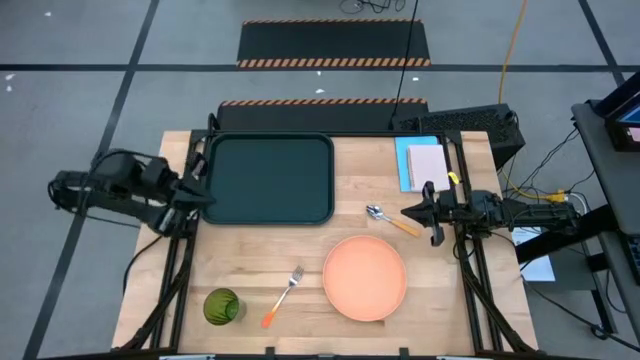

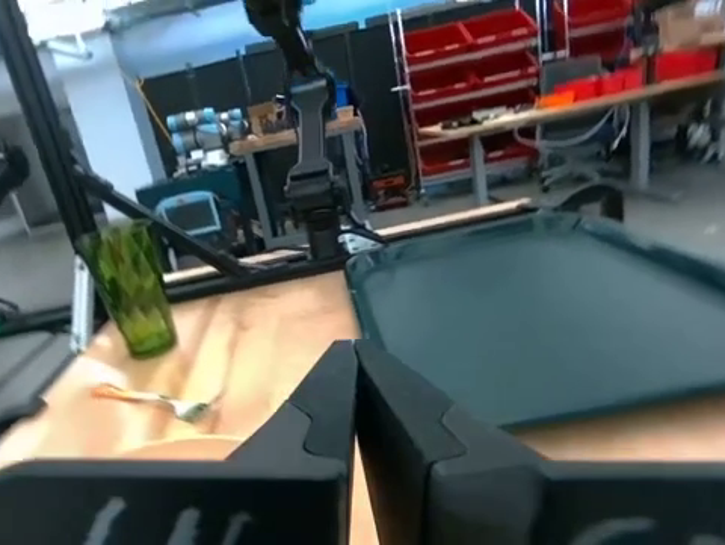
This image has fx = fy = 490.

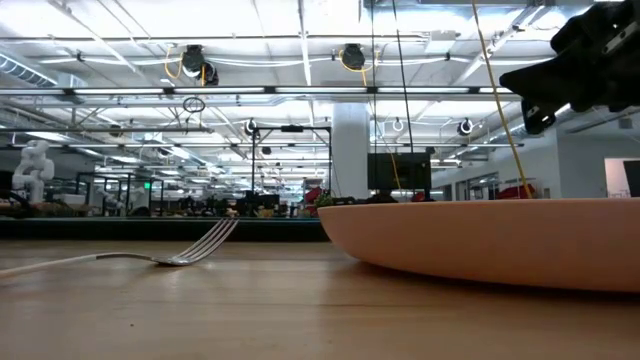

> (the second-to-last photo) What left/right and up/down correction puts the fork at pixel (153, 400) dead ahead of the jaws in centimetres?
That's 15.8 cm to the left and 22.8 cm down.
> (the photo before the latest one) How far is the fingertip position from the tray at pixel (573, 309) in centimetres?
43.2 cm.
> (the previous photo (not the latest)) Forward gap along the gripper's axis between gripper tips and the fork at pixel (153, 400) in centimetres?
30.7 cm ahead.
